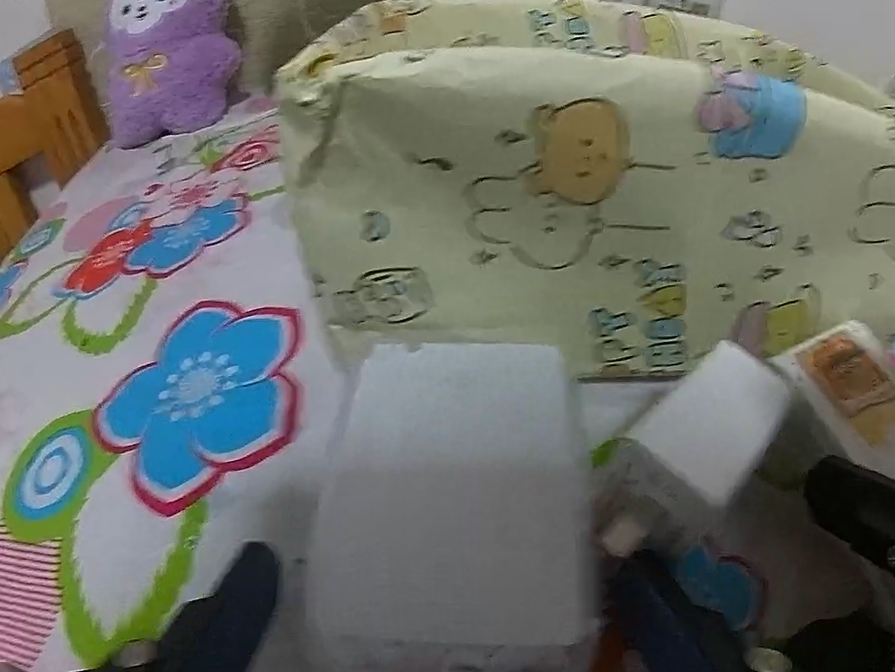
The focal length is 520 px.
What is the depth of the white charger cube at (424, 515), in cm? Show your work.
Real size ≈ 5.5 cm
Edges: (316, 515), (589, 515)
Apparent size = 589 − 316 = 273 px
Depth = focal length × real size / apparent size = 520 × 5.5 / 273 = 10.5 cm
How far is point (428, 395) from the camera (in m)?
0.121
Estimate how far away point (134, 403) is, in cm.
16.7
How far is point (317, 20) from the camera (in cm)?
40.0
